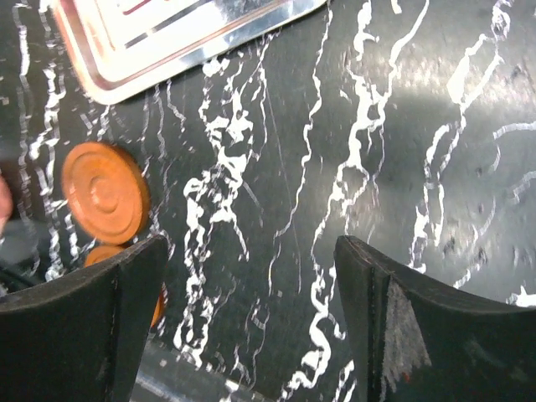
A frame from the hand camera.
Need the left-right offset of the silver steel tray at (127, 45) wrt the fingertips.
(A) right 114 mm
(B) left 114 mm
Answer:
B
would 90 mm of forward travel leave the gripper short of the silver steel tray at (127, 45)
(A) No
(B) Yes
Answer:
B
